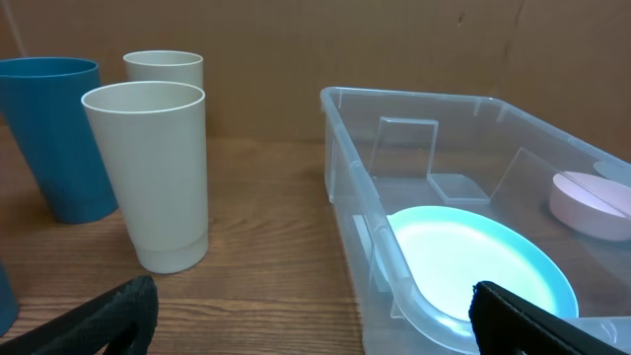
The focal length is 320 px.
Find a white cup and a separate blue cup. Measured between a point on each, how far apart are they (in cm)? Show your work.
White cup: pixel (145, 113), depth ~ 22.3 cm
Separate blue cup: pixel (44, 83), depth ~ 27.8 cm
Offset in the image plane ~ 12.5 cm
Depth offset = 27.8 - 22.3 = 5.5 cm
Distance = sqrt(offset in the image plane**2 + depth offset**2) = sqrt(12.5**2 + 5.5**2) = 13.7 cm
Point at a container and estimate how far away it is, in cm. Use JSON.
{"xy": [439, 151], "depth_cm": 50.2}
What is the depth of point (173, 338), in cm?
25.4
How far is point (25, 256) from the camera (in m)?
0.313
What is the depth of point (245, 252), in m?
0.344
